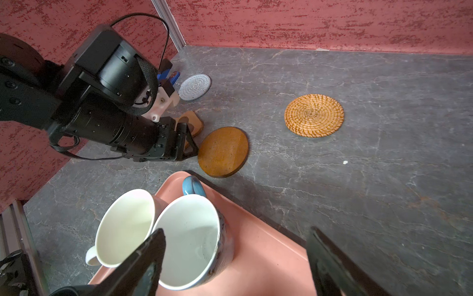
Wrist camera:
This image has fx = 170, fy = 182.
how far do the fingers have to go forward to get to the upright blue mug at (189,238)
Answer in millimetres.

Around 97 millimetres to go.

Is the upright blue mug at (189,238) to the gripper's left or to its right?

left

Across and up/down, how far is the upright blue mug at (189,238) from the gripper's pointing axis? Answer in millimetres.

It's 63 millimetres to the left and 137 millimetres down in the gripper's frame.

